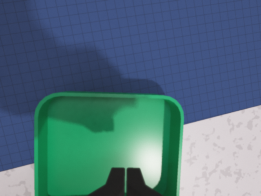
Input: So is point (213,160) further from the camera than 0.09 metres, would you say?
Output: Yes.
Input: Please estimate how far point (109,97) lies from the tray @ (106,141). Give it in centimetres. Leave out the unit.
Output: 4.0
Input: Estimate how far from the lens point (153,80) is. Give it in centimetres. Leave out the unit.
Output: 17.0
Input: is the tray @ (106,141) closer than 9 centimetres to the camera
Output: No.
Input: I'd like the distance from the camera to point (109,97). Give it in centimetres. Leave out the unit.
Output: 16.1
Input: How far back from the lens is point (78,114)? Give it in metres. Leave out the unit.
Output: 0.158
